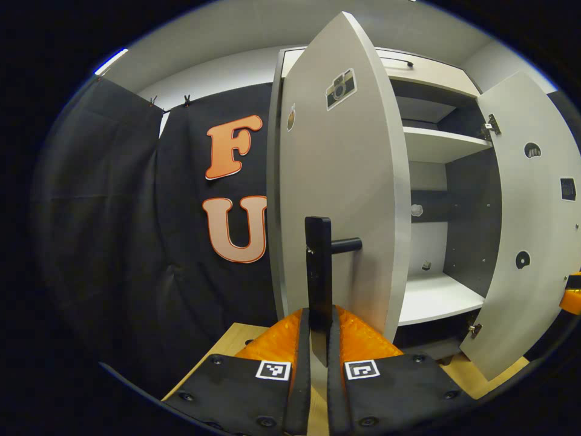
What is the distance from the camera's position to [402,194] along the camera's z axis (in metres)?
0.092

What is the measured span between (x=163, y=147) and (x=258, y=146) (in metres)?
0.535

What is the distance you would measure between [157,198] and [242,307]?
700 mm

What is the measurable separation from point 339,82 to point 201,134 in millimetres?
692

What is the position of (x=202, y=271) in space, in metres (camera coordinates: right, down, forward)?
(-0.396, 0.263, 0.764)

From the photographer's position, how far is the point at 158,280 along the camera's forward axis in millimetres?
725

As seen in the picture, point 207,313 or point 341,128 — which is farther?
point 207,313

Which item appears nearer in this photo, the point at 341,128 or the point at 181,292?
the point at 341,128

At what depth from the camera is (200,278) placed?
777mm

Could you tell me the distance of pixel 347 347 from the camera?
0.069 meters

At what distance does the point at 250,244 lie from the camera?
0.678 metres

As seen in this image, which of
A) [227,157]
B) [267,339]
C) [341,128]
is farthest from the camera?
[227,157]

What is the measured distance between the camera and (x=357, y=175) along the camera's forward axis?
121 mm

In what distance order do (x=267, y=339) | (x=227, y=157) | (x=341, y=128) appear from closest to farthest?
(x=267, y=339) < (x=341, y=128) < (x=227, y=157)

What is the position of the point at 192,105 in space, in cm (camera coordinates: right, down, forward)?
(-45.4, -55.6, 63.1)

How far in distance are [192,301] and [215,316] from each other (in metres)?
0.145

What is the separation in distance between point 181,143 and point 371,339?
0.906m

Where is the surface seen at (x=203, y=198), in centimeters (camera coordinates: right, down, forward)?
(-34.1, -8.6, 70.0)

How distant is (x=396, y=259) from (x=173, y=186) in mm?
882

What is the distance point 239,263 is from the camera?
0.697 meters

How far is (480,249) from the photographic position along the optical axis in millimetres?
255

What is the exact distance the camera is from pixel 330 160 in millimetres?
150
